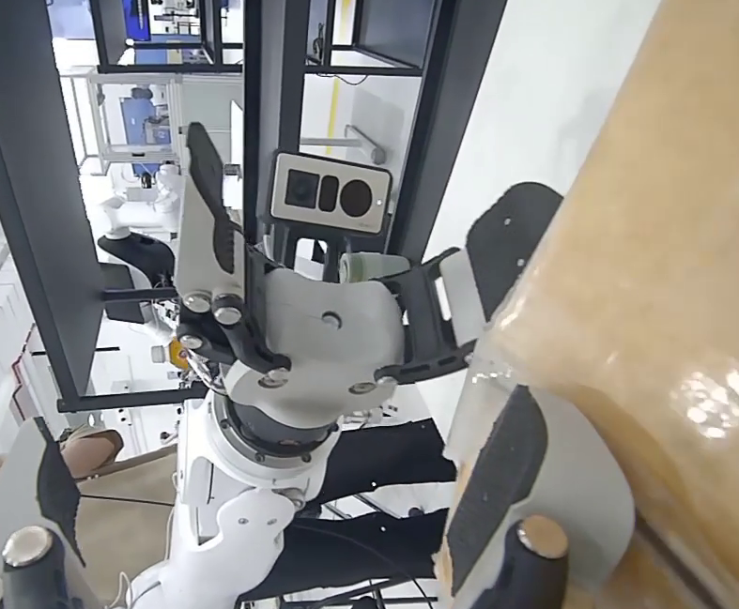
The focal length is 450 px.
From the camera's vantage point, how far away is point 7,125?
44.3 cm

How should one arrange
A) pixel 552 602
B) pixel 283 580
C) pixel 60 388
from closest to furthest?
pixel 552 602 → pixel 60 388 → pixel 283 580

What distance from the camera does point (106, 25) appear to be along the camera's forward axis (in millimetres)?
1099

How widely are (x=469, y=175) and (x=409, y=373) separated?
32.0 cm

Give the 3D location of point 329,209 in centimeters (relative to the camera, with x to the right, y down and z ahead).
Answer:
(-2.1, -4.7, 24.0)

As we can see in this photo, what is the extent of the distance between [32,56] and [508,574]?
0.718 metres

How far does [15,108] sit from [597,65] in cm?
55.7

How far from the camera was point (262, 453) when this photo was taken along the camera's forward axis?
22.9cm

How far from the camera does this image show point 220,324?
0.145 metres

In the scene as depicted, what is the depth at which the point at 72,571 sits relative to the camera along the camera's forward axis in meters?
0.064

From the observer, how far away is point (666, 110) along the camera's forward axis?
0.307ft

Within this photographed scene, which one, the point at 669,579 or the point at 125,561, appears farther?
the point at 125,561

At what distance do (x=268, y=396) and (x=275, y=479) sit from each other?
0.089 meters

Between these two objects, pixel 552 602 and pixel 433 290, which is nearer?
pixel 552 602

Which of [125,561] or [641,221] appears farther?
[125,561]

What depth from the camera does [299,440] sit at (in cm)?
22.4

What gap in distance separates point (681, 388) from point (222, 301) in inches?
4.55

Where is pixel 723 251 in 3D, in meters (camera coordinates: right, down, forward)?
(0.059, -0.009, 0.084)

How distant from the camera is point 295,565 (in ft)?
2.351

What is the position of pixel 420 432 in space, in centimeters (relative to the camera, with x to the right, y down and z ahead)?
(10.8, 27.9, 97.1)

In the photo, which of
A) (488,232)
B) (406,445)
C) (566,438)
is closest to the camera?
(566,438)

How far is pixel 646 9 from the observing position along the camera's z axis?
28.3 centimetres
